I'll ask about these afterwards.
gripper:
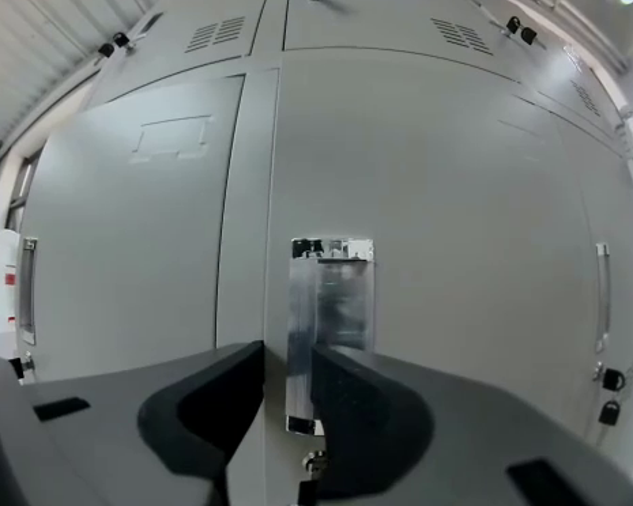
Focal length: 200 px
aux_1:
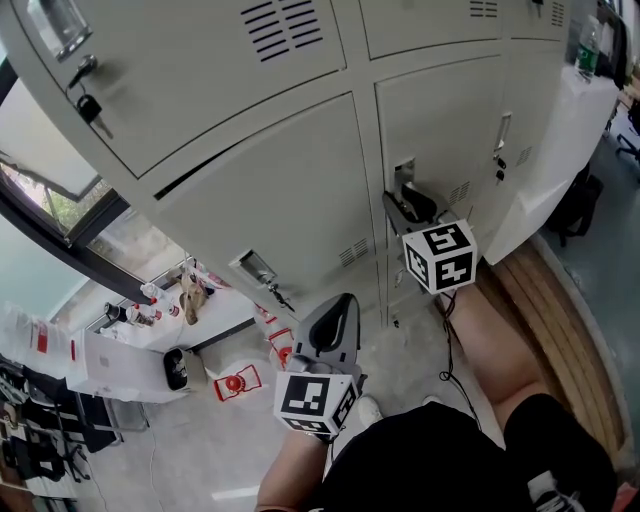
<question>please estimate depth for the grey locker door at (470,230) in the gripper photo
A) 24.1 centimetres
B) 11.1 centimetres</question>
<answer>B)</answer>
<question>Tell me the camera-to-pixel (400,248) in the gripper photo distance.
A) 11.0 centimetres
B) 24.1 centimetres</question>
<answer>A)</answer>
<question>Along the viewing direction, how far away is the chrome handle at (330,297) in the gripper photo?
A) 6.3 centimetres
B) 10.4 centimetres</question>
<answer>B)</answer>
